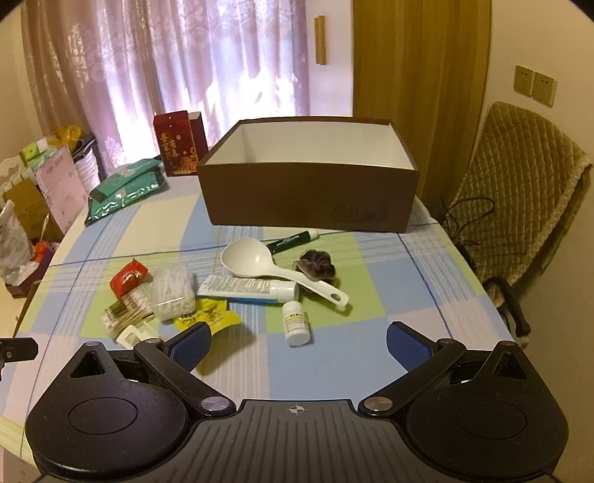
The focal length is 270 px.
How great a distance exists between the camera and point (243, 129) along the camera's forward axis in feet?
1.905

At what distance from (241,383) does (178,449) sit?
256 mm

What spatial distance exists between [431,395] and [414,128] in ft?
3.075

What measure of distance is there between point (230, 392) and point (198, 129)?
1.844 feet

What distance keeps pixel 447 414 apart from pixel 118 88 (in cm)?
181.2

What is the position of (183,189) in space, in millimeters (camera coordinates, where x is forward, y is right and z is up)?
(585, -257, 154)

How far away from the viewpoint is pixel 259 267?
1.291ft

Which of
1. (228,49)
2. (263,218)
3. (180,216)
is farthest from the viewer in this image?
(228,49)

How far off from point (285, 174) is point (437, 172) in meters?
0.781

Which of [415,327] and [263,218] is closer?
[415,327]

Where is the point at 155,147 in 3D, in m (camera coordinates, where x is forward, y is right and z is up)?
(1.431, -0.853, 0.663)

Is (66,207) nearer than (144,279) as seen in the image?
No

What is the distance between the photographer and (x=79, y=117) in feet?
3.884

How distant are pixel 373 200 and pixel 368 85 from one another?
20.10 inches

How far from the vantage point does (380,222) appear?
1.421ft

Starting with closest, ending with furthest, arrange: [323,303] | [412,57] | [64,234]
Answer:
[323,303]
[412,57]
[64,234]

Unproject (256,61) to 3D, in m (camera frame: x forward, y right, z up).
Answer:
(1.245, -0.219, 1.074)

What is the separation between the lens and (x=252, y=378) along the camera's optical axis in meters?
0.279

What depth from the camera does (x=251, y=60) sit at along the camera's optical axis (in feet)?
4.060

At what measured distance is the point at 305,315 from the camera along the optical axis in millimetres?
319

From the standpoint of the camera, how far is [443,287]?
353 mm

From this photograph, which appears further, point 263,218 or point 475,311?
point 263,218

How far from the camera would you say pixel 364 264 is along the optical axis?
39.8 centimetres
